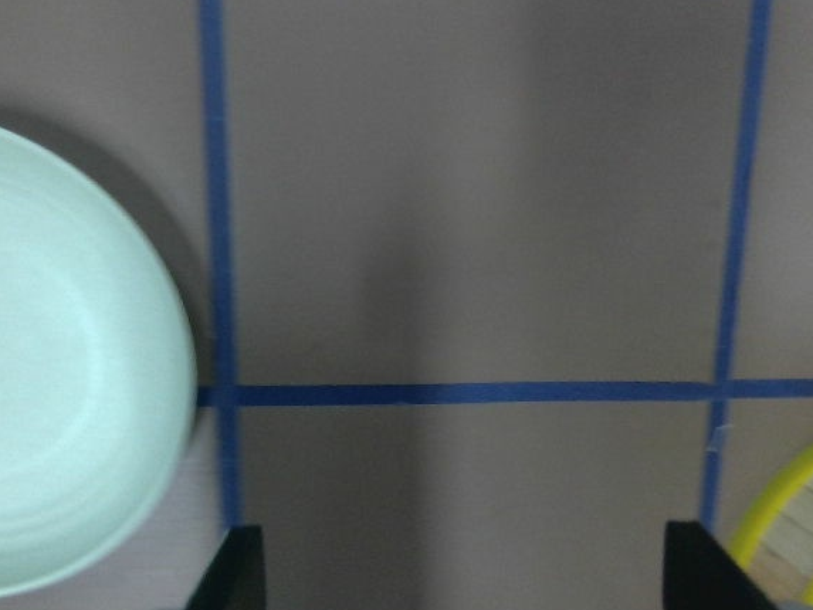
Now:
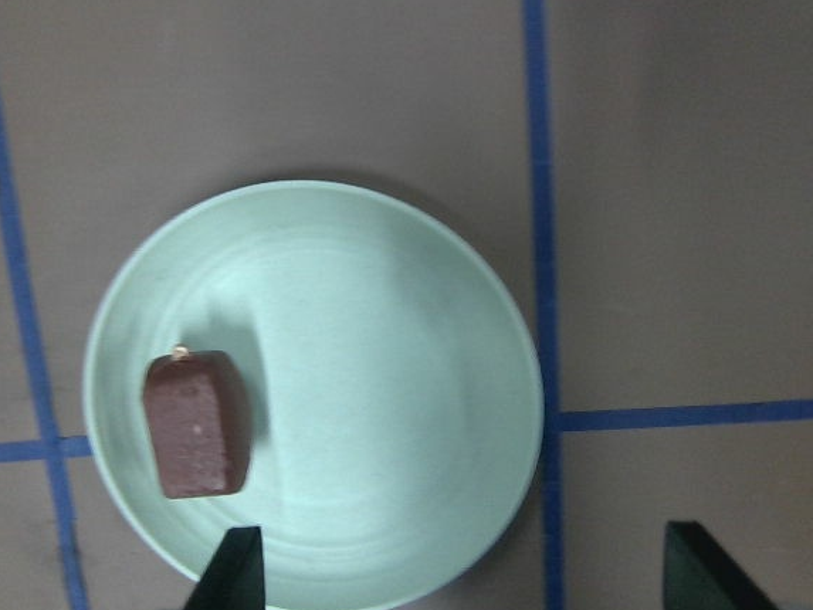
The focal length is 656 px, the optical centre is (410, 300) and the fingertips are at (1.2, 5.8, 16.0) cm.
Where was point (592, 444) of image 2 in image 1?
[271, 421]
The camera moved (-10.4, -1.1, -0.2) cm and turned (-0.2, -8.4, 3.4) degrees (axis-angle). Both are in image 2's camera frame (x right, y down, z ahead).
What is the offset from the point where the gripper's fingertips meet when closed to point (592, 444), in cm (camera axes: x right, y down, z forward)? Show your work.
In image 1: (271, 421)
Lens distortion: small
Without the rotation = (271, 421) rotated by (0.2, 8.4, -3.4) degrees = (376, 421)
Shift in x = 376 - 592 = -216 px
Pixels from centre = 376 - 410 = -34 px
Depth = (focal length * move right - pixels from centre * move ahead) / shift = (656 * (-10.4) - (-34) * (-0.2)) / (-216) = (-6822.4 - 6.8) / (-216) = -6829.2 / (-216) = 31.6 cm
Right of the camera = (x - centre x) * depth / focal length = (592 - 410) * 31.6 / 656 = 8.8 cm
Down from the camera = (y - centre y) * depth / focal length = (444 - 300) * 31.6 / 656 = 6.9 cm
From the fingertips = (right, down, depth) - fingertips = (8.8, 6.9, 31.6) - (1.2, 5.8, 16.0) = (7.6, 1.1, 15.6) cm
Between the fingers? no
